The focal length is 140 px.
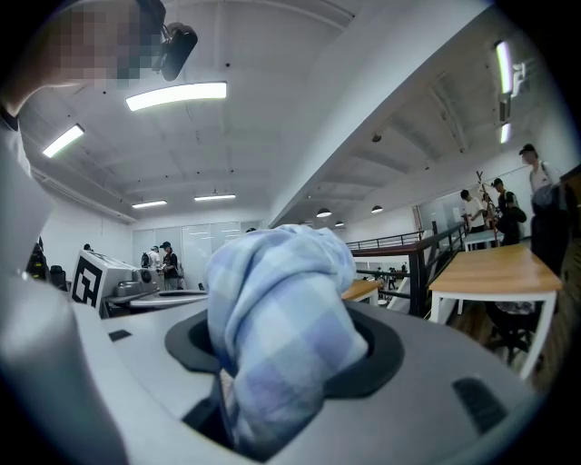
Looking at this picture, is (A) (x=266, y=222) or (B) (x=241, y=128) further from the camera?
(A) (x=266, y=222)

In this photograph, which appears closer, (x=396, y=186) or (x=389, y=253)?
(x=389, y=253)

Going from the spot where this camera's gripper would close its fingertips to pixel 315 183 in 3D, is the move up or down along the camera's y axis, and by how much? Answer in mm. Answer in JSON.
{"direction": "up", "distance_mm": 875}

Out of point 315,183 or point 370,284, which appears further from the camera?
point 315,183

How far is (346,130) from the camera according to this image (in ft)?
3.770

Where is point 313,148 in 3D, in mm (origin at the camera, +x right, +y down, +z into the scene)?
(426, -1231, 1795)

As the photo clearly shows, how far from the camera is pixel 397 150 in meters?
3.039

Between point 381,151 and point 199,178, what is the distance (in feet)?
18.266

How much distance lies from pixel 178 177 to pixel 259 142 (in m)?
2.798

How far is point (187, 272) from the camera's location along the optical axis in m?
4.205

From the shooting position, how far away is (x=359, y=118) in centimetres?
95.6

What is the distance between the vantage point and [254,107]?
2.020m

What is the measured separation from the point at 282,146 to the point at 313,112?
1.432 m

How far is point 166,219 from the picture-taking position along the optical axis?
4.162 metres

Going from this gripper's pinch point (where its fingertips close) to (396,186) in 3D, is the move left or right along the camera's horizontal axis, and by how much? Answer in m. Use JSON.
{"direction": "right", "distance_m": 4.717}

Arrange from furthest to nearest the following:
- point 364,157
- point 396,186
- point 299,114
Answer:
1. point 396,186
2. point 364,157
3. point 299,114

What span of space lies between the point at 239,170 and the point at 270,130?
172.0 cm

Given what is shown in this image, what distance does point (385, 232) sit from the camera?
18.036 ft

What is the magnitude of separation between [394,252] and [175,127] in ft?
13.112

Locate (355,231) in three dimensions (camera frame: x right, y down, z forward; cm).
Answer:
(391.6, -9.6, 707.6)

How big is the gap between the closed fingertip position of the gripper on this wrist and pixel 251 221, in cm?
508.3

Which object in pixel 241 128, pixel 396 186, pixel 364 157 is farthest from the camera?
pixel 396 186

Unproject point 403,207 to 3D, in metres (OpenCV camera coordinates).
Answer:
(4.861, -1.036, 4.528)

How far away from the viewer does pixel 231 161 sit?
3.469 meters

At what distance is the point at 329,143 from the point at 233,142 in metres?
2.484

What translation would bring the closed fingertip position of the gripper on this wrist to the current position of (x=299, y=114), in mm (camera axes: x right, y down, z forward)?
(268, -2146, 1880)

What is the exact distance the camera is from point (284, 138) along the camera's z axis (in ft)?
8.981
